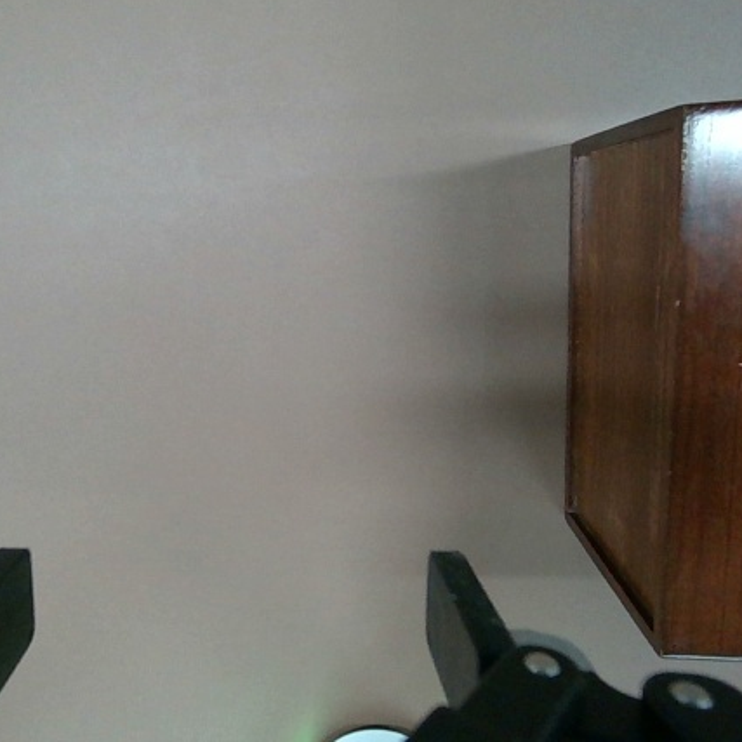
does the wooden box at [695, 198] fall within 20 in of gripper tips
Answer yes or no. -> Yes
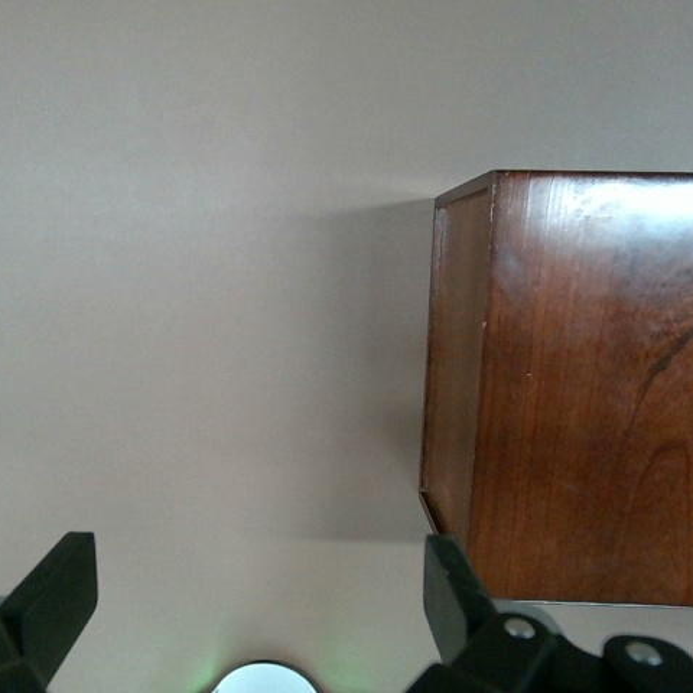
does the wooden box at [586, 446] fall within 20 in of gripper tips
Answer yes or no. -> Yes
